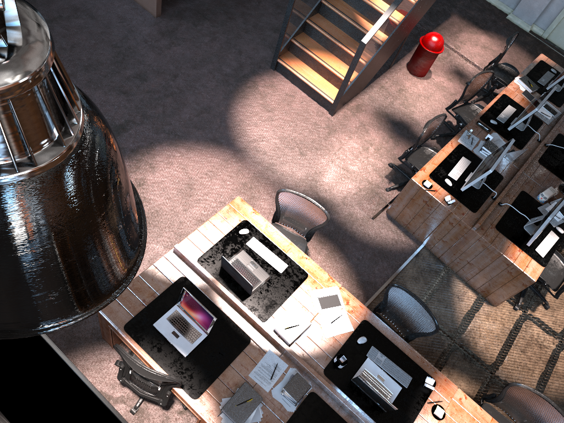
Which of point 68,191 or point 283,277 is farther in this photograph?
point 283,277

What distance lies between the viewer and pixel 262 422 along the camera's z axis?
3.86 m

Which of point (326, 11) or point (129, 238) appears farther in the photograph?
point (326, 11)

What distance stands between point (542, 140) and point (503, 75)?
1641 millimetres

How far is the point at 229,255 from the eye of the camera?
4.57 meters

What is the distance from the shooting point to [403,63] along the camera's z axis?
8.09m

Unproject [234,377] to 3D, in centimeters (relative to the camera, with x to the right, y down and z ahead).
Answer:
(-39, 136, 399)

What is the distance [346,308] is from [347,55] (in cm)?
391

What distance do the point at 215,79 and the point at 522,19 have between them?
21.6 ft

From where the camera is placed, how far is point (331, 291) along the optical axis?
463cm

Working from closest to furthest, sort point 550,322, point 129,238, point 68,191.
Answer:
point 68,191 → point 129,238 → point 550,322

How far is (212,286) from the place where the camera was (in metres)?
4.35

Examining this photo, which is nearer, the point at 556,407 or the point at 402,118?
the point at 556,407

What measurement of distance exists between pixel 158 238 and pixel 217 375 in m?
1.89

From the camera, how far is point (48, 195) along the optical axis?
70 centimetres

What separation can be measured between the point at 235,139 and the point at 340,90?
1.59 metres

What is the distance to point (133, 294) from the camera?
4.16m

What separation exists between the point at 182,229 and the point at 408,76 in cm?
469

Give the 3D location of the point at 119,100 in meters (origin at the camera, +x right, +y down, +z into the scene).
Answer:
(-2.07, -1.41, 6.21)

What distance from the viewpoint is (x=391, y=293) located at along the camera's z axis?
4.60 metres

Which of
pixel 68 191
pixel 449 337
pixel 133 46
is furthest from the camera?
pixel 133 46

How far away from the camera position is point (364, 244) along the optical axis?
5.93 metres

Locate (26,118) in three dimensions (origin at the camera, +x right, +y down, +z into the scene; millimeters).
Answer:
(-330, -120, 630)
